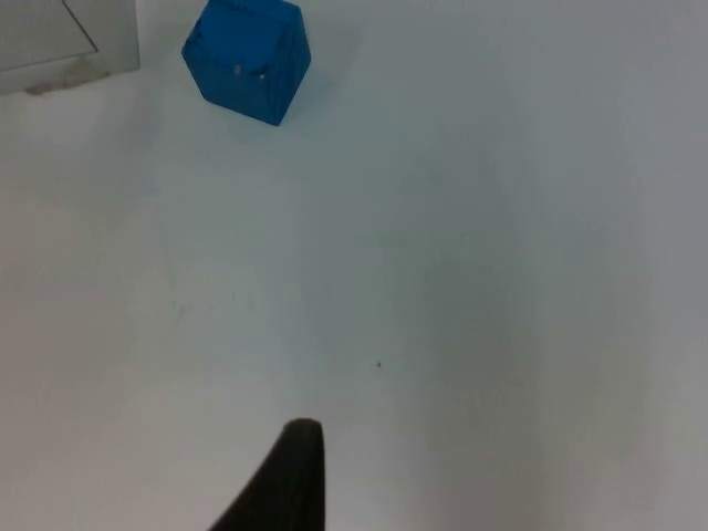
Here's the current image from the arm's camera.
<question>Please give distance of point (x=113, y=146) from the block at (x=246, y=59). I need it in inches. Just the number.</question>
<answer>4.1</answer>
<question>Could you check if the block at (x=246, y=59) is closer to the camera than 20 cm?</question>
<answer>Nope.</answer>
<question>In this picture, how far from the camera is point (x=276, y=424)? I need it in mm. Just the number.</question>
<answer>345</answer>
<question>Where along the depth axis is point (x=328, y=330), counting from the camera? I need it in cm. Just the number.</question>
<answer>35.8</answer>
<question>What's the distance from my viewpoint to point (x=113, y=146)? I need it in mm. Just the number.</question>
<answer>401</answer>
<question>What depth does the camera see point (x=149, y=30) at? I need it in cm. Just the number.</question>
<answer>42.4</answer>
